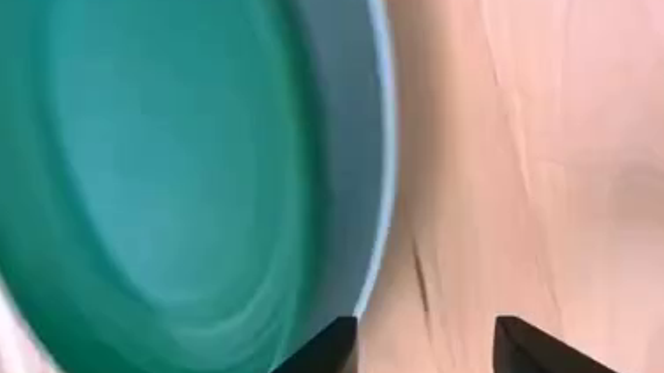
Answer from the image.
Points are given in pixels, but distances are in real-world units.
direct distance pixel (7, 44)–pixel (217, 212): 0.145 m
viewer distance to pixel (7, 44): 0.286 m
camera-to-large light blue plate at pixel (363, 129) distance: 0.170 m
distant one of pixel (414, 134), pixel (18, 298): pixel (18, 298)
